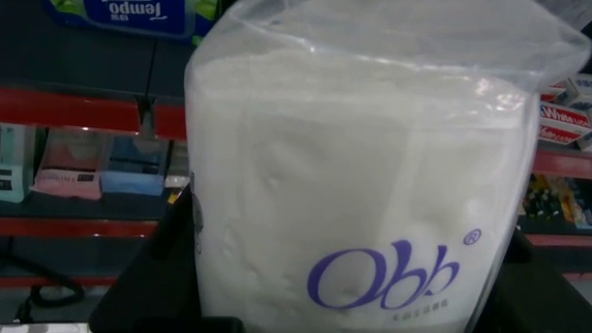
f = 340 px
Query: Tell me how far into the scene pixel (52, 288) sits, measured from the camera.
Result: approx. 0.956 m
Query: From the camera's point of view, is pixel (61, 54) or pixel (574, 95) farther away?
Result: pixel (574, 95)
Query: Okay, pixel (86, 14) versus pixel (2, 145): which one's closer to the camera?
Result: pixel (86, 14)
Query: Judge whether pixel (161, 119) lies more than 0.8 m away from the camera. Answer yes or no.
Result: no
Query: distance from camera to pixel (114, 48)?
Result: approx. 0.371 m
